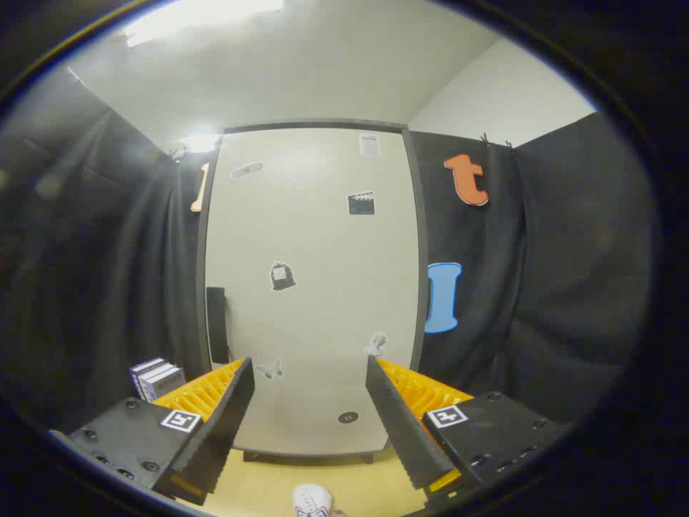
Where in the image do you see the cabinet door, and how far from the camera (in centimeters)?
(315,244), 36.3 centimeters

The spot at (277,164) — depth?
37.0 centimeters.

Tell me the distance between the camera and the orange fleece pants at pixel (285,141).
Not in this picture.

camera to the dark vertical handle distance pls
30.9 centimeters.

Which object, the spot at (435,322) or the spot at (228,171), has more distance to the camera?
The spot at (435,322).

